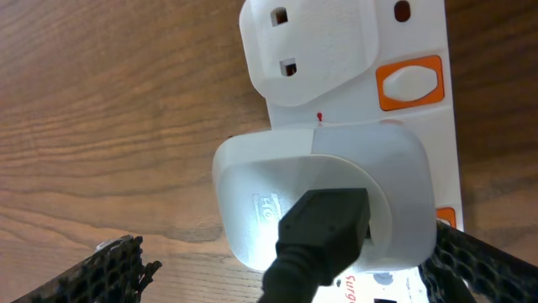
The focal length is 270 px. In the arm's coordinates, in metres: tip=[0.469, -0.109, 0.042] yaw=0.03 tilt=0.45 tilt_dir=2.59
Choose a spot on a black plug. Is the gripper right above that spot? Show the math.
Black plug: pixel (324, 224)
Where the gripper would land: (265, 250)
Gap right in the picture ≈ 0.025 m
Gap up in the picture ≈ 0.028 m
Picture right, in the arm's axes = (cos(yaw), sin(yaw)) = (cos(0.03), sin(0.03)) = (1.000, 0.030)
Picture up, in the arm's axes = (-sin(yaw), cos(yaw)) = (-0.030, 1.000)
Move = gap right × picture right + gap up × picture up = 0.025 × (1.000, 0.030) + 0.028 × (-0.030, 1.000) = (0.024, 0.029) m
Goal = tip + move = (0.469, -0.109) + (0.024, 0.029) = (0.493, -0.080) m
Length of the move = √(0.024² + 0.029²) = 0.038 m
Lined up (within 0.02 m)? 0.038 ≥ 0.02, so no
